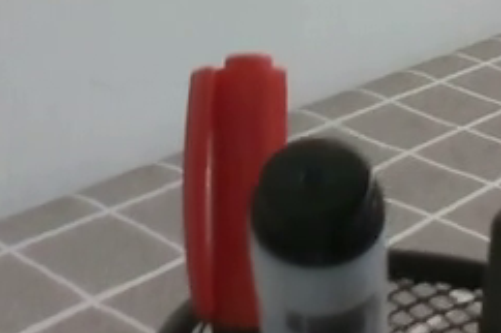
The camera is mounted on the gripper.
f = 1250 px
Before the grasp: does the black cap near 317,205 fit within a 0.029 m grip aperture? Yep
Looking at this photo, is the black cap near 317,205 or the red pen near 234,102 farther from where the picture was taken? red pen
